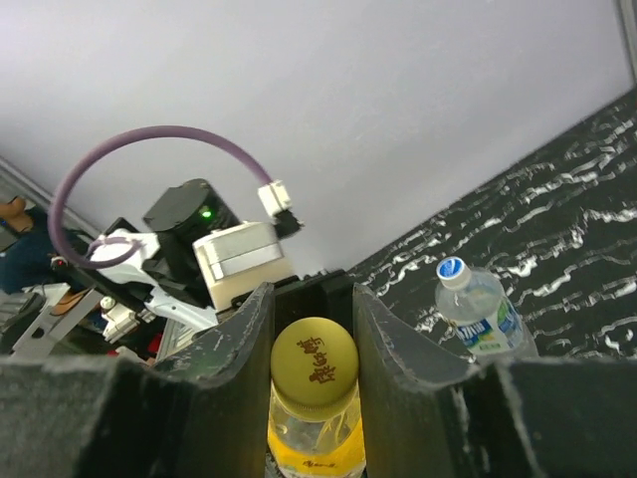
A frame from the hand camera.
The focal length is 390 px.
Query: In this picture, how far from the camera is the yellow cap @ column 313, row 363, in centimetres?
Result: I'd say 12.0 centimetres.
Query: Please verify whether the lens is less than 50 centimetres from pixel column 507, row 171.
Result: No
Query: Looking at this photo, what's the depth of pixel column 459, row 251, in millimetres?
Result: 687 millimetres from the camera.
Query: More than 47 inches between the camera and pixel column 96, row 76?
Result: No
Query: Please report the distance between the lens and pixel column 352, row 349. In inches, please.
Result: Looks like 4.9 inches.
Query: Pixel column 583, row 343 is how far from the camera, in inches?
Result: Roughly 18.3 inches from the viewpoint.
